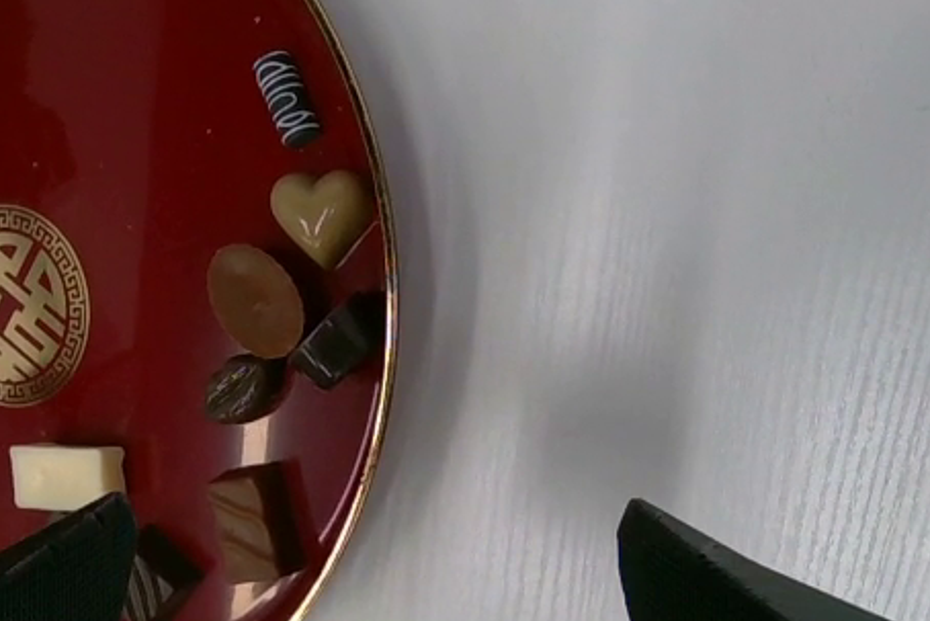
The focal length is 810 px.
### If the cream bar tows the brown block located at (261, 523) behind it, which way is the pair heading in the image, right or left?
Left

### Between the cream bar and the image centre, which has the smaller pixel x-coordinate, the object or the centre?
The object

